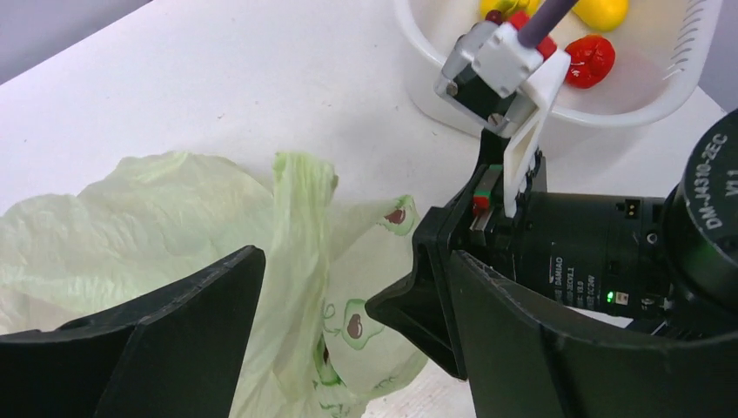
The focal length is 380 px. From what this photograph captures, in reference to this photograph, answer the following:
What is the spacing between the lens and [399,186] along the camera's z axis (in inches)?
18.01

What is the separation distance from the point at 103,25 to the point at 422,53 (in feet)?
1.494

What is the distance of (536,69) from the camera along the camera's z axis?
13.2cm

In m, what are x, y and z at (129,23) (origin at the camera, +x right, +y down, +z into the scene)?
(-0.321, -0.256, 0.502)

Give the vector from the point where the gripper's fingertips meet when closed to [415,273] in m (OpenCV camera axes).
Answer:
(0.027, 0.010, 0.022)

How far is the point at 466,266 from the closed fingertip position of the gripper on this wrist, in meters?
0.046

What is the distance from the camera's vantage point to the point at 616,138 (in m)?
0.477

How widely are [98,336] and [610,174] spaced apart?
0.538m

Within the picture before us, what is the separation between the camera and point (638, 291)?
5.88 inches

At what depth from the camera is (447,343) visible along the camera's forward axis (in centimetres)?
20.4

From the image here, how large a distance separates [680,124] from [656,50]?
13.3 cm

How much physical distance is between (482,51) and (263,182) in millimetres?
362

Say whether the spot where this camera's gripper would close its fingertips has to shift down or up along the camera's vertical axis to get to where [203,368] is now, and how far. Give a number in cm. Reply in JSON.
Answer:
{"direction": "down", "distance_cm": 2.4}

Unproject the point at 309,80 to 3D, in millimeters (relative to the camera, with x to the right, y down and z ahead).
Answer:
(-74, -172, 487)

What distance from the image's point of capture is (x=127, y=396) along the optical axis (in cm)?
6.7

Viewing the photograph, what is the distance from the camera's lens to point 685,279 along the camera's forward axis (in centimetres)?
13.1

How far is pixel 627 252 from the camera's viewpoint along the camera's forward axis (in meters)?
0.151

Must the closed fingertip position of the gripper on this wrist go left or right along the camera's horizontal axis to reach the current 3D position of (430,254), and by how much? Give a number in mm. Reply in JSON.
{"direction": "right", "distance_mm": 31}

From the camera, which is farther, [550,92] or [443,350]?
[443,350]

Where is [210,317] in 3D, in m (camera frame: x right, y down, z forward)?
(-0.042, 0.028, 0.102)

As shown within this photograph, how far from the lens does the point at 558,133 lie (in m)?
0.382

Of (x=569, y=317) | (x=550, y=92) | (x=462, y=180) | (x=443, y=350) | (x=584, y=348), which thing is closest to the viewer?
(x=584, y=348)

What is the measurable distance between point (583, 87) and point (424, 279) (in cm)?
42.5

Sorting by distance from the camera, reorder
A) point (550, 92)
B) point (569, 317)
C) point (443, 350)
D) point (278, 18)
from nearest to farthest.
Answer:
point (569, 317), point (550, 92), point (443, 350), point (278, 18)

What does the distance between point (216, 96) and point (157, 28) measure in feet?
0.443

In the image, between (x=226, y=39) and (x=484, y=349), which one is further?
(x=226, y=39)

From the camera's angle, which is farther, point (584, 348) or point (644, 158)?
point (644, 158)
